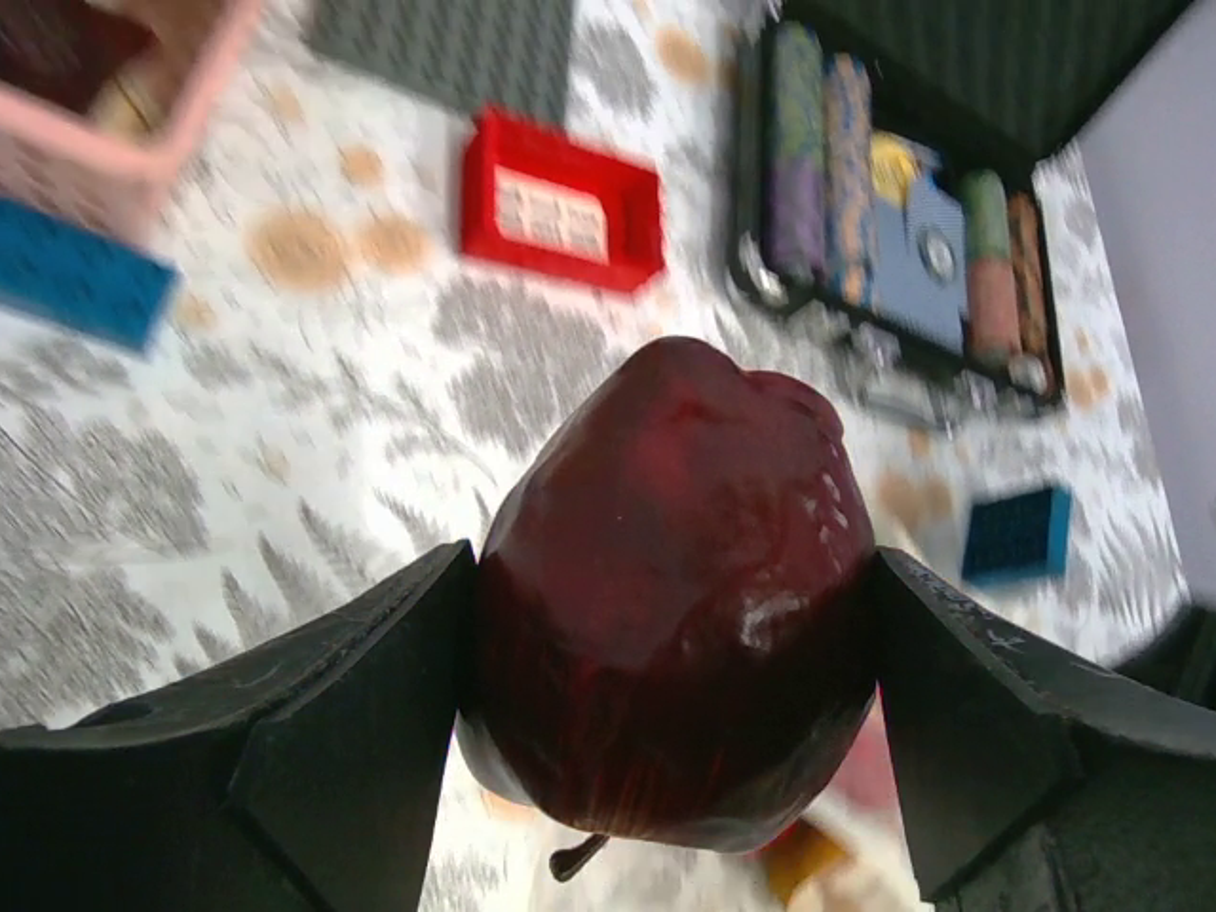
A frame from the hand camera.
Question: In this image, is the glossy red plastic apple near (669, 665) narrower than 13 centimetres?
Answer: yes

